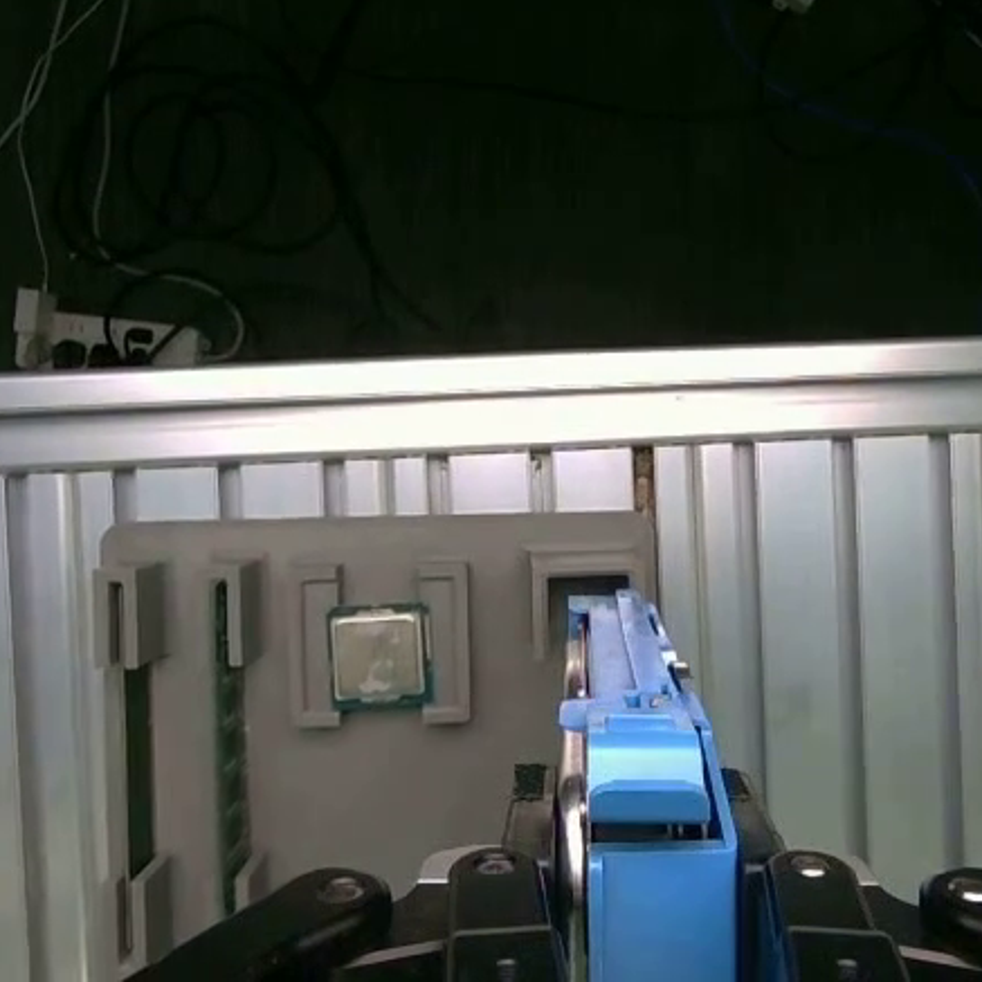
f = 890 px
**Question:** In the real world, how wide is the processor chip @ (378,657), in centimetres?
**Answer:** 3.7

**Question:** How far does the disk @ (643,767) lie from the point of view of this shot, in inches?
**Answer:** 5.0

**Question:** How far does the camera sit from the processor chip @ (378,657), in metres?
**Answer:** 0.322

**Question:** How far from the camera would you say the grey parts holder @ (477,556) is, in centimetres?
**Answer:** 33.3

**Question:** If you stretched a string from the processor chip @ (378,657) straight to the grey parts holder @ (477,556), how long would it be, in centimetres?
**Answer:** 5.1

